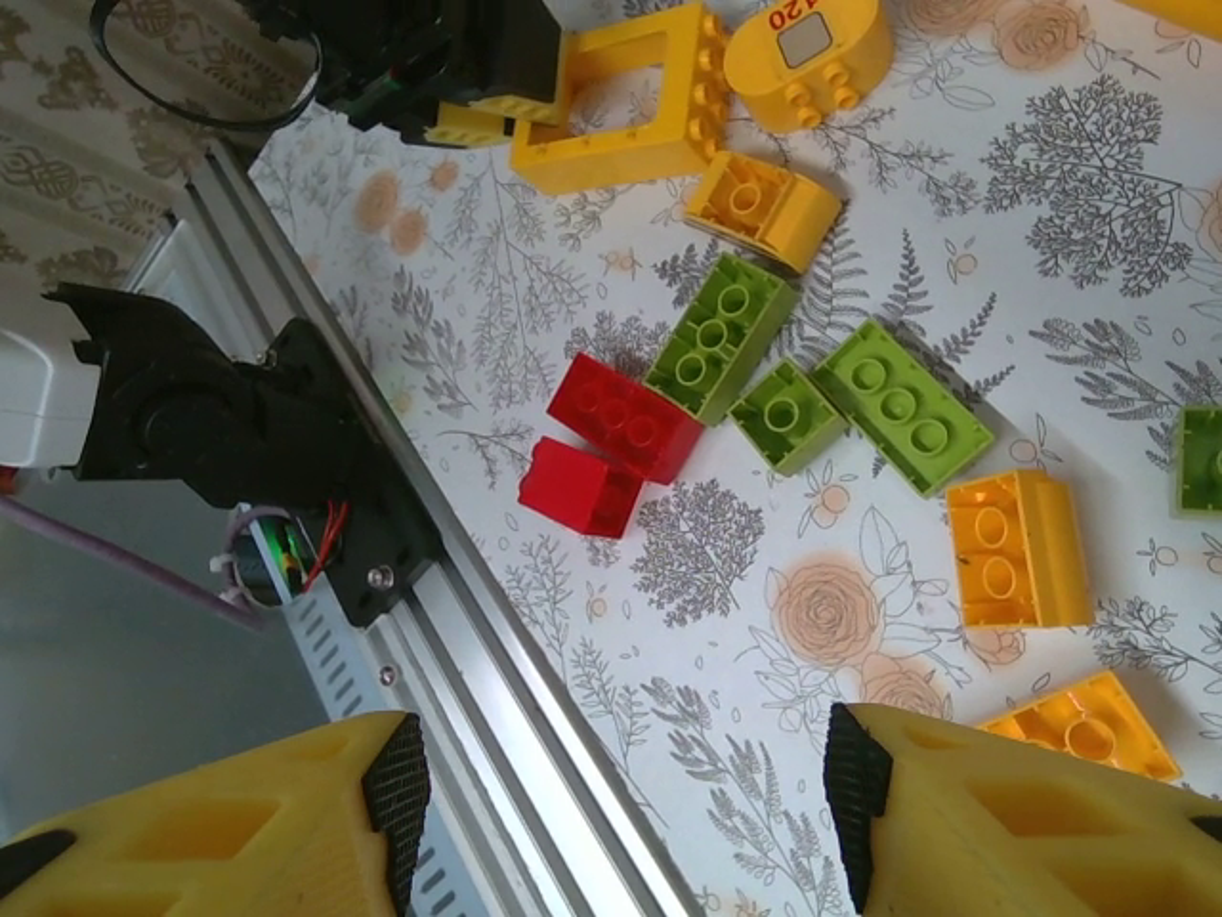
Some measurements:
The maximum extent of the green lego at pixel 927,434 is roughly six centimetres.
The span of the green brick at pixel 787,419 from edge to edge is three centimetres.
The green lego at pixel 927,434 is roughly three centimetres across.
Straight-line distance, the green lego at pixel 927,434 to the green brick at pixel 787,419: five centimetres.
